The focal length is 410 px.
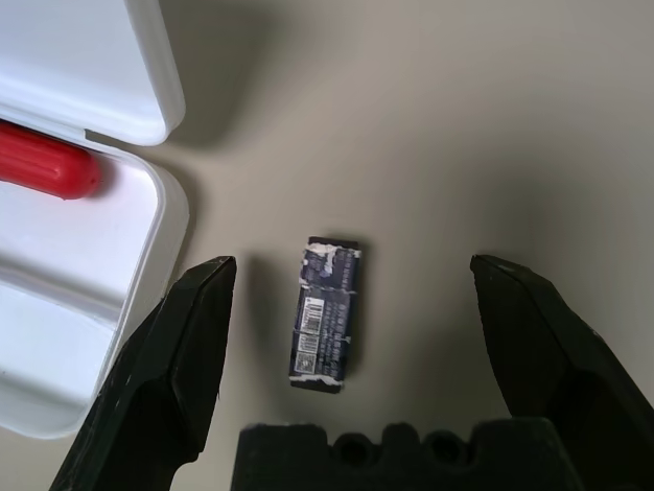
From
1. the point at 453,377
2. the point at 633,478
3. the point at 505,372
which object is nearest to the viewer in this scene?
the point at 633,478

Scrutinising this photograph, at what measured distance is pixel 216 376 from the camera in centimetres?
10.2

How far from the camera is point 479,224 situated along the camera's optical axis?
12.6cm

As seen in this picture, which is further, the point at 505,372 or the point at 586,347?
the point at 505,372

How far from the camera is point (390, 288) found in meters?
0.126

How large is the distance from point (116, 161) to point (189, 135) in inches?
0.96

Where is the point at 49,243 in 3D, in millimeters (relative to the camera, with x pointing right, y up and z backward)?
(-89, 0, -130)

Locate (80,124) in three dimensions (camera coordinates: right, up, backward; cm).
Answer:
(-7.3, 3.6, -12.0)

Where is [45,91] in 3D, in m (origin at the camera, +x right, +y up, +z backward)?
(-0.083, 0.045, -0.119)

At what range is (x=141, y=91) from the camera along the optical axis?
0.106 metres

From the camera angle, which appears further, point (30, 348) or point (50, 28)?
point (30, 348)

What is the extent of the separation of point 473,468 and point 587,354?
37 millimetres

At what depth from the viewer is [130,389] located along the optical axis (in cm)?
7.1

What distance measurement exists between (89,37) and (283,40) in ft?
0.196

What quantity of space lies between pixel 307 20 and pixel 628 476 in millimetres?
142

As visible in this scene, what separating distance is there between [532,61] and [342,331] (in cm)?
10.3

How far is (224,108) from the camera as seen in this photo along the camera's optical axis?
0.136m

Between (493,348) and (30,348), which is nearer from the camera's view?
(493,348)

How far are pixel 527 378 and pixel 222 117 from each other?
115mm

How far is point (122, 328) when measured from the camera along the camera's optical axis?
0.391 feet

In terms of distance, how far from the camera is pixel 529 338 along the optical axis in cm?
9.0

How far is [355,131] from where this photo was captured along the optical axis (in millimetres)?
131

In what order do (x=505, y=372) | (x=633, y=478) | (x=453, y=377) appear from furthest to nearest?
(x=453, y=377) > (x=505, y=372) > (x=633, y=478)
